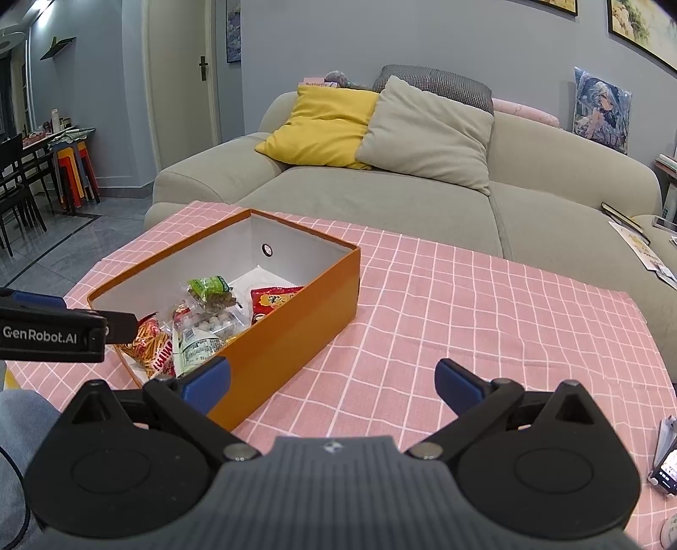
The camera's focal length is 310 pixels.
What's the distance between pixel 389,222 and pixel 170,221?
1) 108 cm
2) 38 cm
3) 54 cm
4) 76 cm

3) 54 cm

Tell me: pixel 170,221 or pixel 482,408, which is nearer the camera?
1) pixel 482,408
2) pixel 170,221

1) pixel 482,408

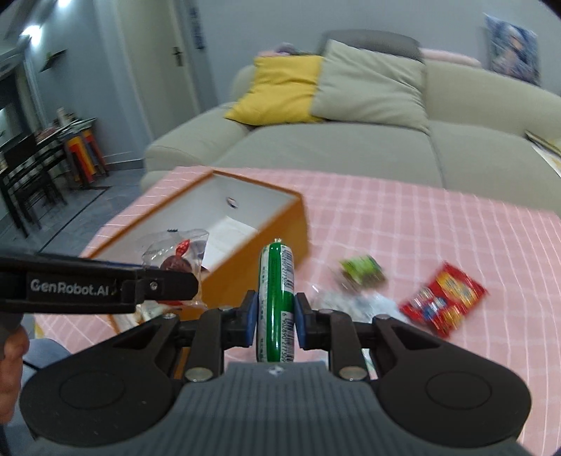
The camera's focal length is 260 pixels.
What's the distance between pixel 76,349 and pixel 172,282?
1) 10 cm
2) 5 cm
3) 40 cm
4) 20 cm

3) 40 cm

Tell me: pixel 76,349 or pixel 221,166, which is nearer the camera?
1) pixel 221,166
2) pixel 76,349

2) pixel 76,349

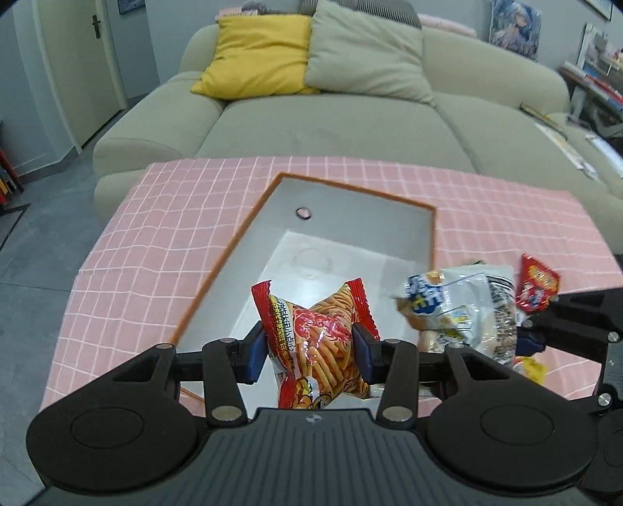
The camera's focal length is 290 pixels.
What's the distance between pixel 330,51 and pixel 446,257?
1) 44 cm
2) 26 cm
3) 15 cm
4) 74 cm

4) 74 cm

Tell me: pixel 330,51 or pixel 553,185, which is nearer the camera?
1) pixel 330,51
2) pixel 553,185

2) pixel 553,185

